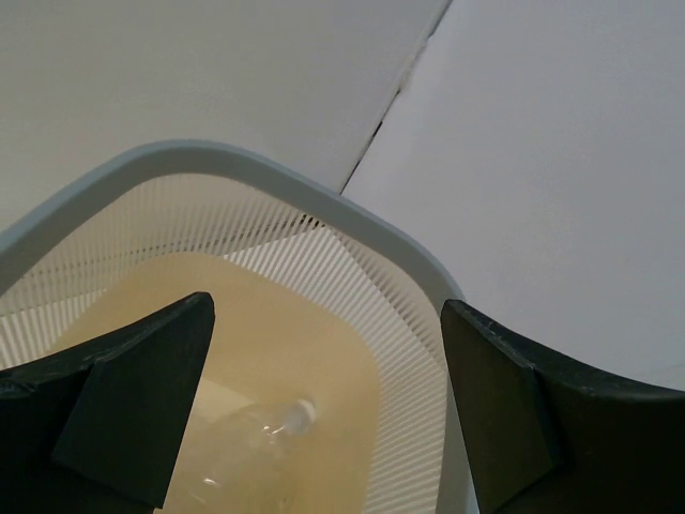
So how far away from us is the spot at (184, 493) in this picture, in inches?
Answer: 15.4 inches
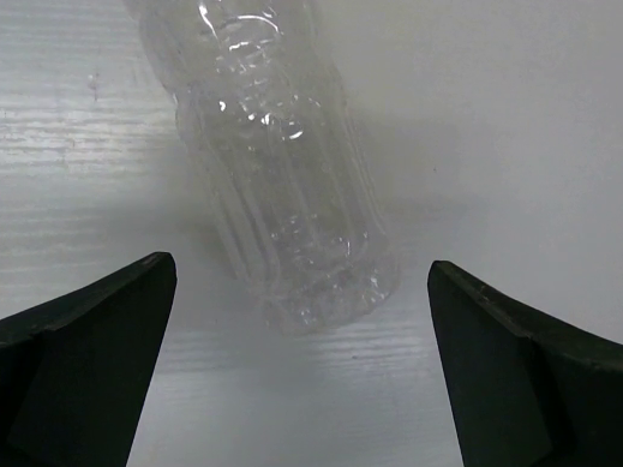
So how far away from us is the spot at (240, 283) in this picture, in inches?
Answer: 8.4 inches
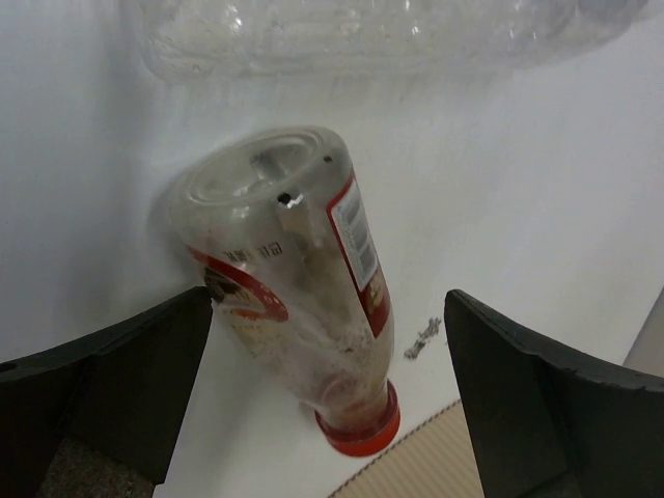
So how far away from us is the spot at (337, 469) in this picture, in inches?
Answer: 9.6 inches
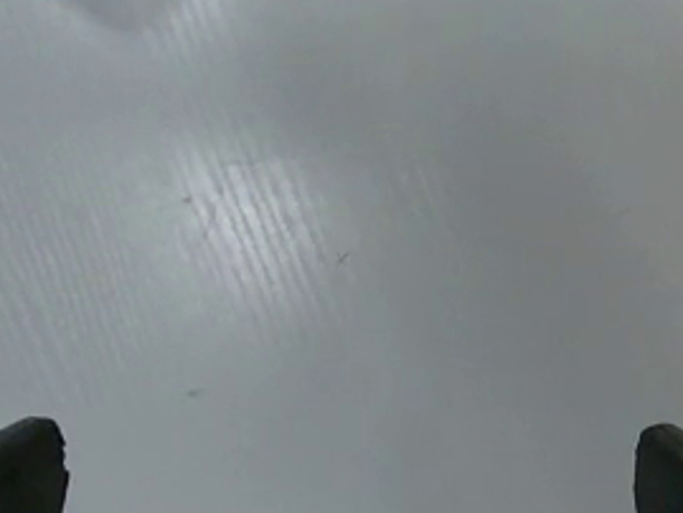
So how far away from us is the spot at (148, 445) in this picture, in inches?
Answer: 11.6 inches
